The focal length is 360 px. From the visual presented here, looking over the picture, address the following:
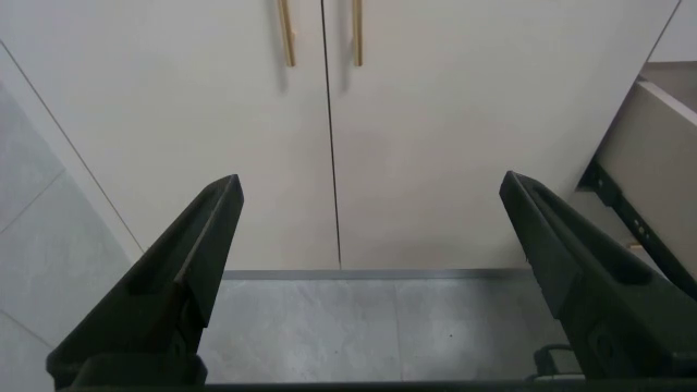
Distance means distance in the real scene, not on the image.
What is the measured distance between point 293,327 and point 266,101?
475 millimetres

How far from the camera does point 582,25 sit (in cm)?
40.3

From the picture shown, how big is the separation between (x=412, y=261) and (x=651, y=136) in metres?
0.426

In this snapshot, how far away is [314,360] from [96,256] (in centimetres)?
43.0

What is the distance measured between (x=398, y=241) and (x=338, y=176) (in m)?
0.195

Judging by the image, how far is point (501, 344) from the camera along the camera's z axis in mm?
701

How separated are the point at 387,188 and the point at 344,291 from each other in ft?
1.018

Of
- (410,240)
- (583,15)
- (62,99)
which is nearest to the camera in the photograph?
(583,15)

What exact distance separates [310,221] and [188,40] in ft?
1.093

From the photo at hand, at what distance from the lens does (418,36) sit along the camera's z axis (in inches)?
16.20

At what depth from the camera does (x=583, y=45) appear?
1.374 feet

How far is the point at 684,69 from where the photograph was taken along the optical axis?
17.73 inches

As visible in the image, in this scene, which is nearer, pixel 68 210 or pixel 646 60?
pixel 646 60

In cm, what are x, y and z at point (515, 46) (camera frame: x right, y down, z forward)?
(20.3, -18.2, 41.9)

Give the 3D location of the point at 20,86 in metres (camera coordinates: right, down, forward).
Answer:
(-0.416, -0.144, 0.452)

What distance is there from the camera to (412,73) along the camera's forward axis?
44.3 centimetres

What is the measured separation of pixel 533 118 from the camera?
0.487 m

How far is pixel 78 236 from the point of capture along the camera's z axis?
555 millimetres

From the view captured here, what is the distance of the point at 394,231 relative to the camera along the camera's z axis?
651 mm

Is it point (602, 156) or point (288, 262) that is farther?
point (288, 262)

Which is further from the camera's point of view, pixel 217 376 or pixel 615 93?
pixel 217 376

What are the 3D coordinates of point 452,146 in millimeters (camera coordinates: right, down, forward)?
(157, -78, 519)

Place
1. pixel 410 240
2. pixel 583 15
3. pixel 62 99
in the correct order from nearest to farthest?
pixel 583 15 → pixel 62 99 → pixel 410 240
